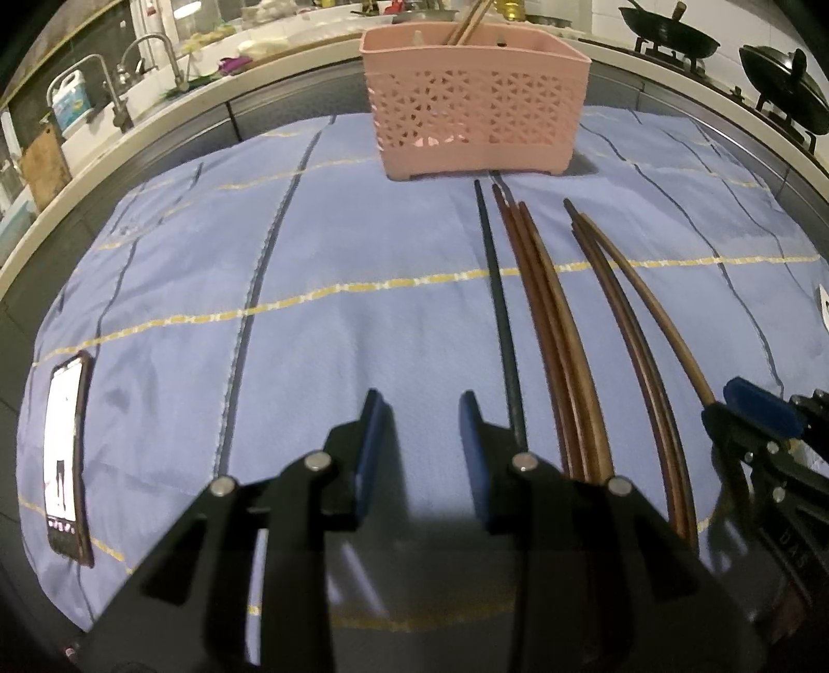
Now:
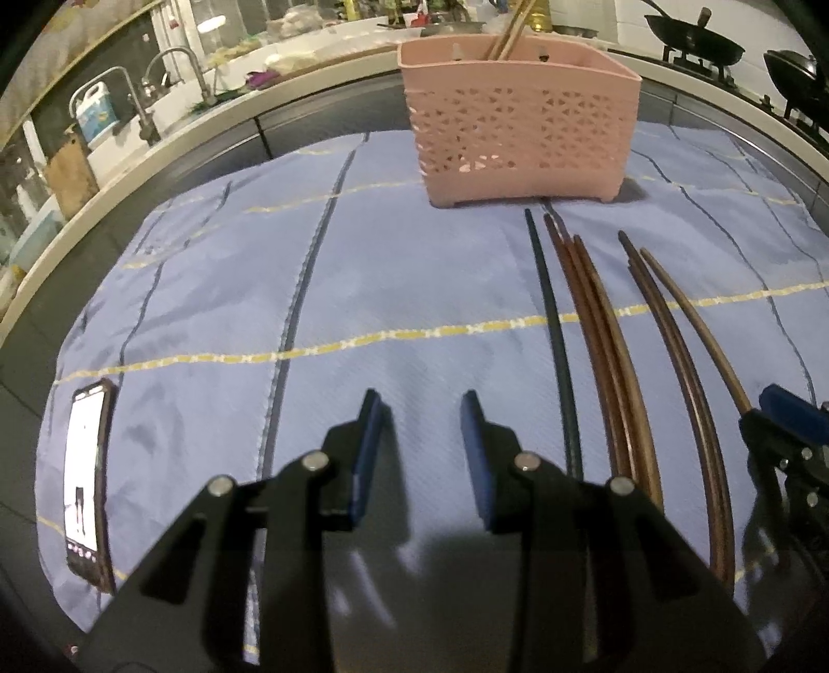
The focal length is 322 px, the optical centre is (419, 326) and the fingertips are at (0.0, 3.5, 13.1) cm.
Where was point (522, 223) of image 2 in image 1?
[470, 192]
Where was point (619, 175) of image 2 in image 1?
[567, 150]
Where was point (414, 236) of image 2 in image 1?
[370, 205]
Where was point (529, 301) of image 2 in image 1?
[473, 256]
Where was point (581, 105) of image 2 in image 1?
[529, 85]
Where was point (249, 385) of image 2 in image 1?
[217, 341]
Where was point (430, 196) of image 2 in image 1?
[387, 170]
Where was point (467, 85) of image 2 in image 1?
[423, 68]
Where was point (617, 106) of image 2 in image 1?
[566, 86]
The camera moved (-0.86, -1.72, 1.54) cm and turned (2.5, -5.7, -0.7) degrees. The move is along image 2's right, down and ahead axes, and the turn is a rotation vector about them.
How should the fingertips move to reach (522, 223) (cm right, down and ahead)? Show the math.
Same point in image 1: (470, 192)
Lens distortion: too large to triangulate
Depth ≈ 19.4 cm
Right of the camera ≈ 6.7 cm
Down from the camera ≈ -6.7 cm
Offset = (right, down, depth) − fingertips = (6.7, -6.7, 19.4) − (0.0, 3.5, 13.1) = (6.7, -10.2, 6.3) cm
Would the fingertips close on that exact spot? no
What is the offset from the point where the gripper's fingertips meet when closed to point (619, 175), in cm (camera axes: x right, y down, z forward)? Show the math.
Same point in image 1: (567, 150)
Lens distortion: too large to triangulate
Depth ≈ 18.4 cm
Right of the camera ≈ 14.8 cm
Down from the camera ≈ -11.1 cm
Offset = (right, down, depth) − fingertips = (14.8, -11.1, 18.4) − (0.0, 3.5, 13.1) = (14.8, -14.6, 5.3) cm
Would the fingertips close on that exact spot? no
